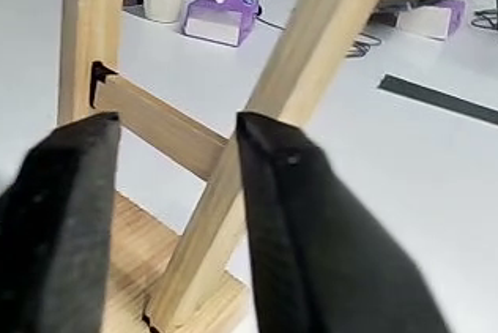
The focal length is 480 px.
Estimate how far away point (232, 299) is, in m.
0.290
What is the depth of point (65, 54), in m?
0.294
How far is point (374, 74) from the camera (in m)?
0.695
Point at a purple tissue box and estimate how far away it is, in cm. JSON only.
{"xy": [224, 22], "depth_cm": 74.0}
